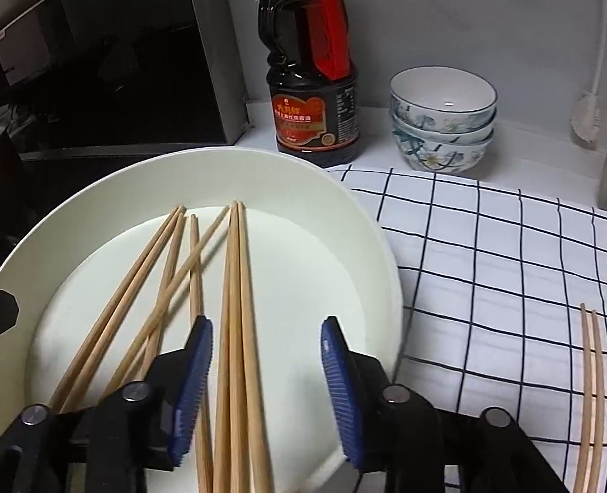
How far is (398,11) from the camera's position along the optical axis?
322 millimetres

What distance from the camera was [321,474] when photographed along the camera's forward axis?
0.10 m

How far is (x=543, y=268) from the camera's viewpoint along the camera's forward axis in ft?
0.84

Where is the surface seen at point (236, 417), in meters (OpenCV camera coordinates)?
(-0.035, 0.094, 0.170)

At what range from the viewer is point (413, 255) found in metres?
0.28

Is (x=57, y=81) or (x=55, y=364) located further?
(x=57, y=81)

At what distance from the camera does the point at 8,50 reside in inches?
14.82

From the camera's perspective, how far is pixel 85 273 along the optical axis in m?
0.26

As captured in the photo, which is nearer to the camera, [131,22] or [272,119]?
[131,22]

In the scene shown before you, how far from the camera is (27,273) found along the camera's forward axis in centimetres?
21.8

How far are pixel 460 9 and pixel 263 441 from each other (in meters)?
0.45

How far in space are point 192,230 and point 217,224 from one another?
0.02 m

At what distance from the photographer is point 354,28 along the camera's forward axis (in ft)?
1.16

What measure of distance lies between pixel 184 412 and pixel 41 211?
353mm

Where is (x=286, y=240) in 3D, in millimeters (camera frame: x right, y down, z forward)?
(-13, -4, 269)

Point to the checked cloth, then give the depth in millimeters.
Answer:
(516,271), 258 millimeters

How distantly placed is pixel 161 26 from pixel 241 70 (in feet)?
0.45

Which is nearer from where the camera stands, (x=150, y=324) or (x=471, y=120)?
(x=150, y=324)

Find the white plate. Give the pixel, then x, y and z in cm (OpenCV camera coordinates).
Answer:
[354, 226], at (3.2, -1.3, 21.5)
